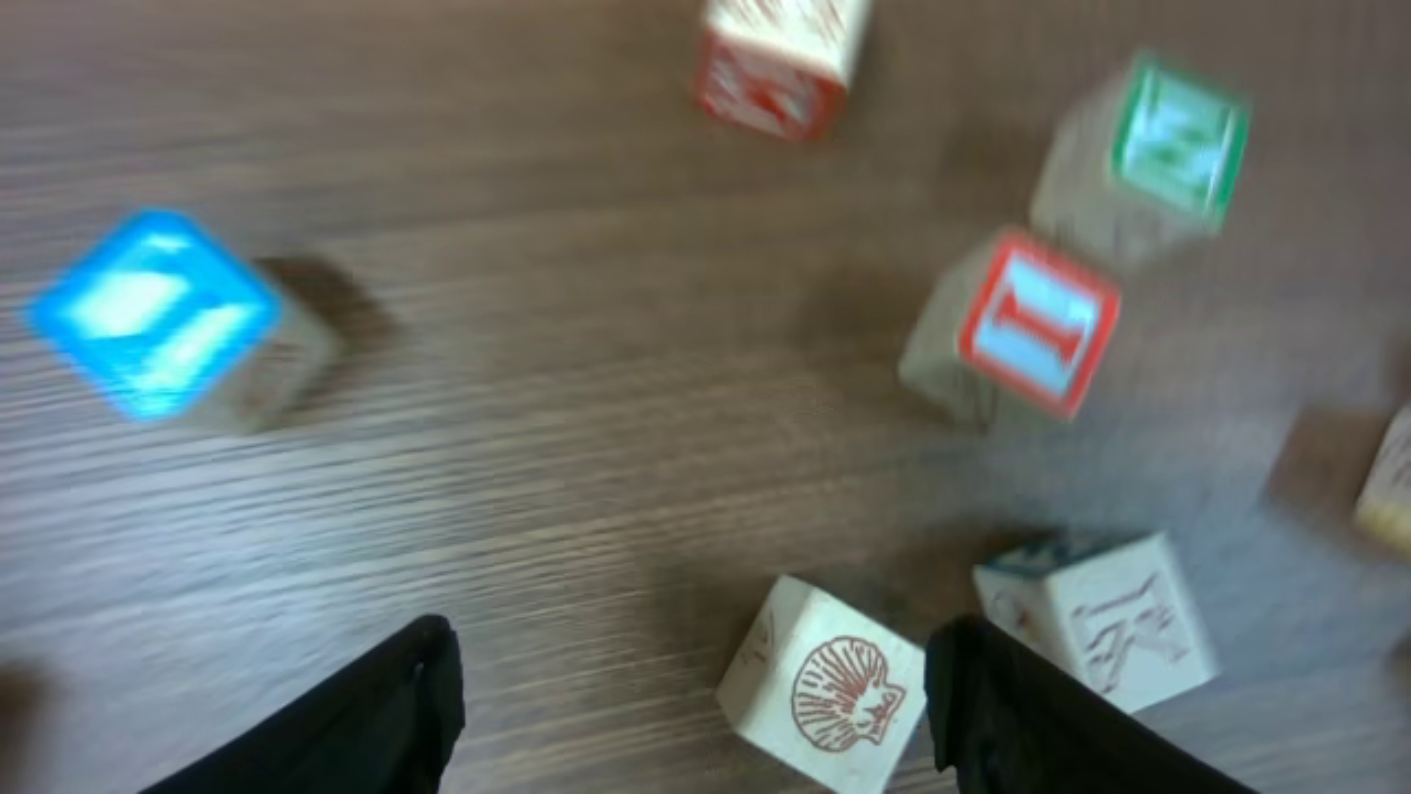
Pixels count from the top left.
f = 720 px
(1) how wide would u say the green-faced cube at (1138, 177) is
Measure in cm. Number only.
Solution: 4.5
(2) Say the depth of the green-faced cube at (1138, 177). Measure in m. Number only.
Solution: 0.156
